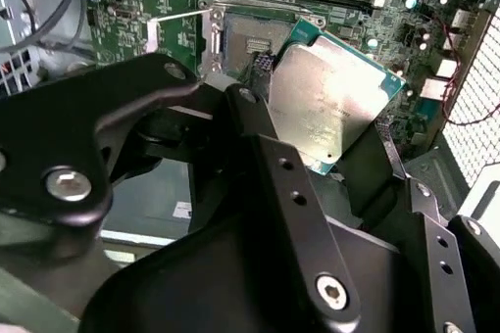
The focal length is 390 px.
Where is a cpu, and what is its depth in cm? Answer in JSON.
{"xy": [325, 106], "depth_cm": 14.9}
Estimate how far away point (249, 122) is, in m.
0.105
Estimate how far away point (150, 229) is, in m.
0.265
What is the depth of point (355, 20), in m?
0.311
